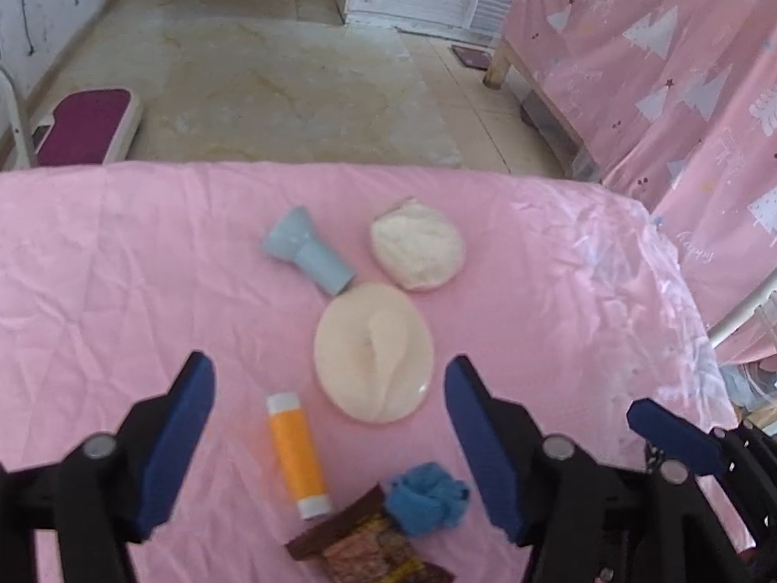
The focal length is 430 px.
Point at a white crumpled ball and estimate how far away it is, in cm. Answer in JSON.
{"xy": [417, 253], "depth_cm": 22.7}
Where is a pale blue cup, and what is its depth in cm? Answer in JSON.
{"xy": [305, 253], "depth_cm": 22.4}
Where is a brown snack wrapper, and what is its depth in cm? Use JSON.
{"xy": [369, 577], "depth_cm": 13.3}
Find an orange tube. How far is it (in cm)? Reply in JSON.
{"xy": [298, 455], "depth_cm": 16.4}
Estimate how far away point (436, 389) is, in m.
0.206
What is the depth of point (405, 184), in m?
0.289
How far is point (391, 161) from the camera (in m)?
1.493
